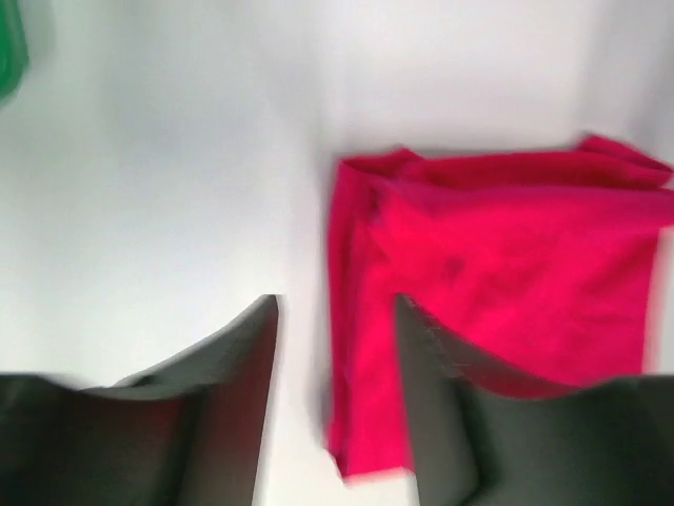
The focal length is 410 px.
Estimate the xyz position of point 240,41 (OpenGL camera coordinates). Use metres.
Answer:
(-0.049, 0.105, -0.199)

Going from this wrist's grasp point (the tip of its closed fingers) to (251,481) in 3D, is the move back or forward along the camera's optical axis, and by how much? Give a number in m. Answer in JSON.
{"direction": "back", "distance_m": 0.047}

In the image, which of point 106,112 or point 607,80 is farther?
point 607,80

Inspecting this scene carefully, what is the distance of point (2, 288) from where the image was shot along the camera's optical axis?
0.199 metres

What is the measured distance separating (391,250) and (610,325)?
193 millimetres

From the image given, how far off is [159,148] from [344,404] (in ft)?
0.596

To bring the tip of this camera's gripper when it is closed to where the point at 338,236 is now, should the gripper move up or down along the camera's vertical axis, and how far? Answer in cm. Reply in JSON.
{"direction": "up", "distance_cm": 2.9}

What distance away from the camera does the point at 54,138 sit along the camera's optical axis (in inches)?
7.40

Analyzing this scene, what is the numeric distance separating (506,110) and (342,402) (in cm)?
20.9

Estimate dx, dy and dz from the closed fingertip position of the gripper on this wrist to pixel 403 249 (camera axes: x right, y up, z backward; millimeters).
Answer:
(36, 22, -75)

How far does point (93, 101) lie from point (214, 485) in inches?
7.24

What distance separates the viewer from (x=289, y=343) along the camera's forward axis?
0.256 m

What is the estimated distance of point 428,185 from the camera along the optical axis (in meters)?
0.226

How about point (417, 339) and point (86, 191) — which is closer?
point (417, 339)

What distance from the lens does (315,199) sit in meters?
0.234

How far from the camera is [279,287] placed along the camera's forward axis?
243 mm

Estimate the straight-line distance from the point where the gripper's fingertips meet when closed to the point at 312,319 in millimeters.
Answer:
110

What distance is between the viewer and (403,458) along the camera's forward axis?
0.274 meters

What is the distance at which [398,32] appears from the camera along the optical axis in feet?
0.723

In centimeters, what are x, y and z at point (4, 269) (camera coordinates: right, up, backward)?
(-16.3, -0.6, -19.7)

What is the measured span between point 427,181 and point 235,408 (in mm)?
175

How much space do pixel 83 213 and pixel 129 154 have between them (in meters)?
0.037

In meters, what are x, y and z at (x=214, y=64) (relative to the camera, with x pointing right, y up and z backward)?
(-0.061, 0.093, -0.199)

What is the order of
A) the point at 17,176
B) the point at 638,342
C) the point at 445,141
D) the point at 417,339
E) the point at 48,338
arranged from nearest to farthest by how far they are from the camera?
the point at 417,339, the point at 17,176, the point at 48,338, the point at 445,141, the point at 638,342

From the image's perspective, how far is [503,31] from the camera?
238 mm

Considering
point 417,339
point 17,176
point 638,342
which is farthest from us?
point 638,342

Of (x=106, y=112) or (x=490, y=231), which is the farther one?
(x=490, y=231)
